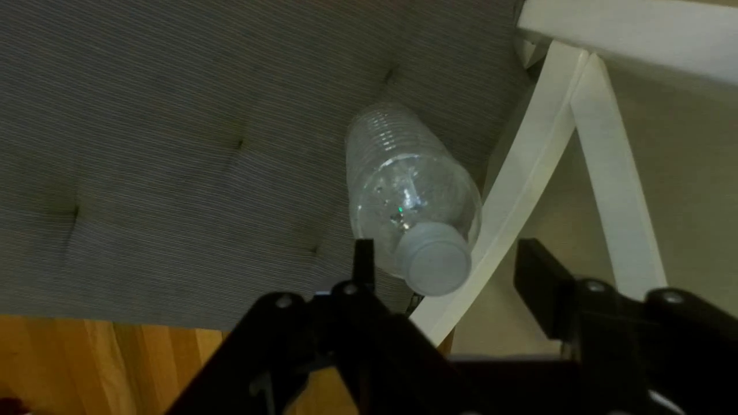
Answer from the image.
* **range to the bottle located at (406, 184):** 18.8 cm.
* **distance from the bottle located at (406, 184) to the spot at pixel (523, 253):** 5.8 cm.
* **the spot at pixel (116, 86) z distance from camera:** 29.1 cm.
